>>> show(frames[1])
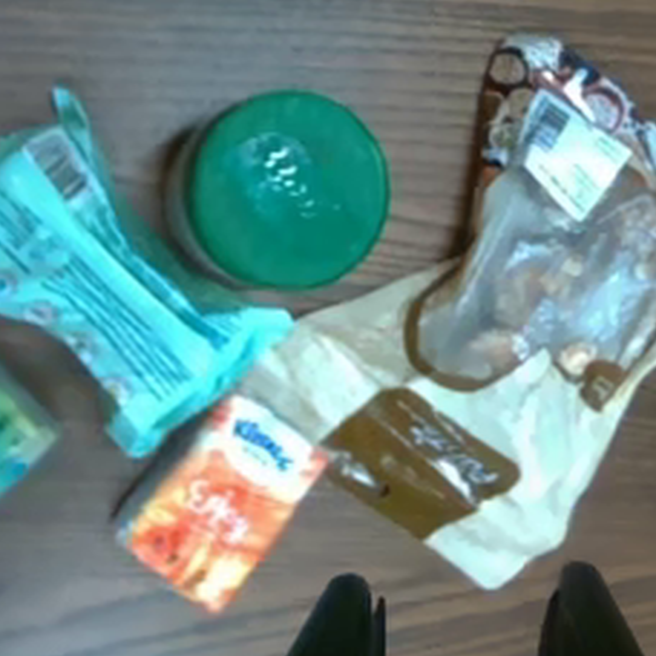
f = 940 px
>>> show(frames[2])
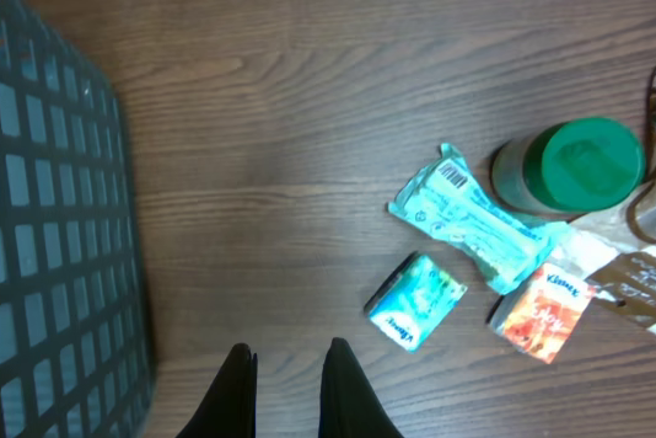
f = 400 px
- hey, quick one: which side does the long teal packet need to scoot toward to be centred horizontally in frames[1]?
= right
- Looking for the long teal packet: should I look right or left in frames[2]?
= right
